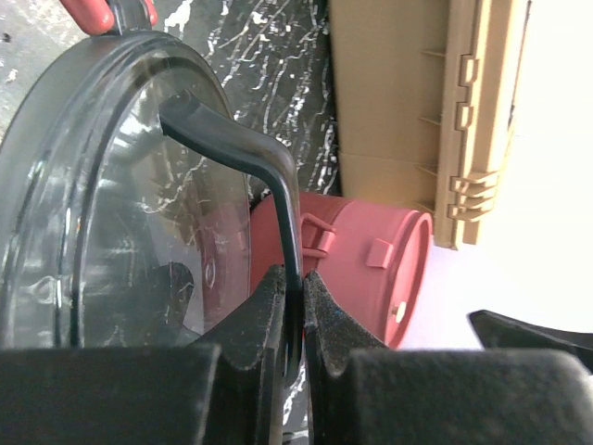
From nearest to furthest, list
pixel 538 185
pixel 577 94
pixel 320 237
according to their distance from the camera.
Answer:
pixel 320 237 → pixel 577 94 → pixel 538 185

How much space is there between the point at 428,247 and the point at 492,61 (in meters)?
0.21

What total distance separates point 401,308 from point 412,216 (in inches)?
3.57

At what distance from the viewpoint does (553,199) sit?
825mm

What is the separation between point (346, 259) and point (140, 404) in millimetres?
317

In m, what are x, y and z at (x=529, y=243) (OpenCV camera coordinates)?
(0.495, 0.044, 0.840)

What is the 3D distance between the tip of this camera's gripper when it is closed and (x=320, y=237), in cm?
20.8

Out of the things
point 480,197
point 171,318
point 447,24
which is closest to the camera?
point 171,318

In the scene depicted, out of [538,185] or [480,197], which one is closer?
[480,197]

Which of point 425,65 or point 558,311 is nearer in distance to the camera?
point 425,65

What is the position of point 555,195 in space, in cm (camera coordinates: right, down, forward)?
(53.8, -5.7, 82.0)

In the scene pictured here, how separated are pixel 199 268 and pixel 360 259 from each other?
194 millimetres

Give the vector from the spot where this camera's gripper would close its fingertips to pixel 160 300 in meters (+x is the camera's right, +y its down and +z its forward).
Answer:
(-0.051, 0.011, 0.004)

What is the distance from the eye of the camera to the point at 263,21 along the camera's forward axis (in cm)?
39.1

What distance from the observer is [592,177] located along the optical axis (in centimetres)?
76.2

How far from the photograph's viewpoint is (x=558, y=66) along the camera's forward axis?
69.1cm

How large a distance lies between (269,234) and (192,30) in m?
0.18

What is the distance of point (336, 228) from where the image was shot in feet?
1.18

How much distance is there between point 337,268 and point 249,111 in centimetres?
17.8

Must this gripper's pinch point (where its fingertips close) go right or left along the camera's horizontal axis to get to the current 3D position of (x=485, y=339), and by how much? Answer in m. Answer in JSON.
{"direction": "right", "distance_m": 0.127}

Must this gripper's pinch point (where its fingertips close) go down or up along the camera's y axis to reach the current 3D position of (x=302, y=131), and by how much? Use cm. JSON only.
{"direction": "up", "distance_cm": 13.1}

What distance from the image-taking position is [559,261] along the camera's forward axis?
2.646 ft

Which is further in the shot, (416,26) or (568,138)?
(568,138)

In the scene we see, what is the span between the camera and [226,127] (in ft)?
0.37

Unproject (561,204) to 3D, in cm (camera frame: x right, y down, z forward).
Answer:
(55.1, -3.8, 82.1)

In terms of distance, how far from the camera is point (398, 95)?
48.4 cm

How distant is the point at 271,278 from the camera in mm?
128
